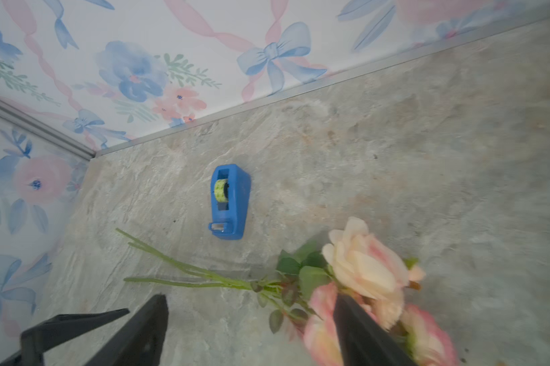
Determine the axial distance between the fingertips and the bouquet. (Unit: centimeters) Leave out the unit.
9.6
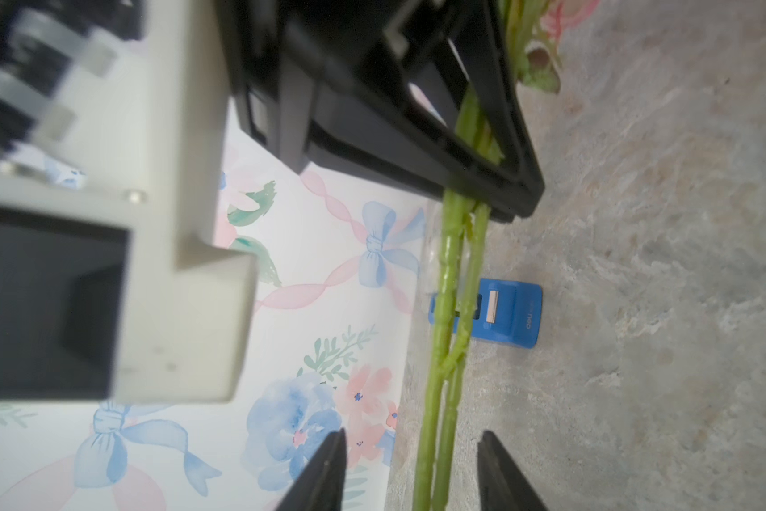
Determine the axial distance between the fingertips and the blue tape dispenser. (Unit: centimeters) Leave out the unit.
14.2
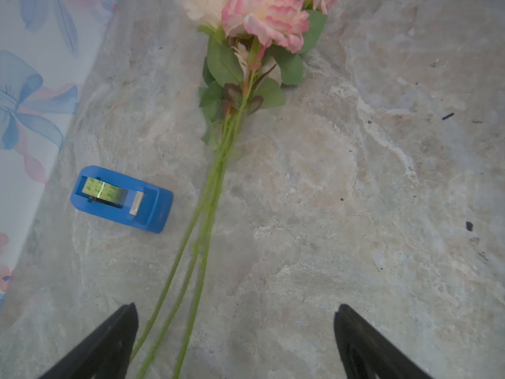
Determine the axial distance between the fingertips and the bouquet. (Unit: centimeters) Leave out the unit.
15.1
